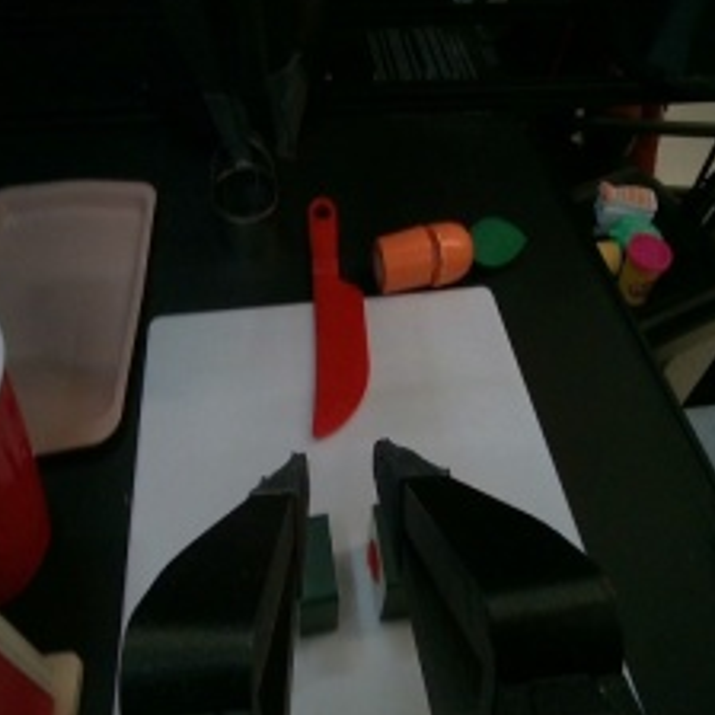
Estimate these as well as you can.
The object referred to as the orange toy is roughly 7.9 centimetres long.
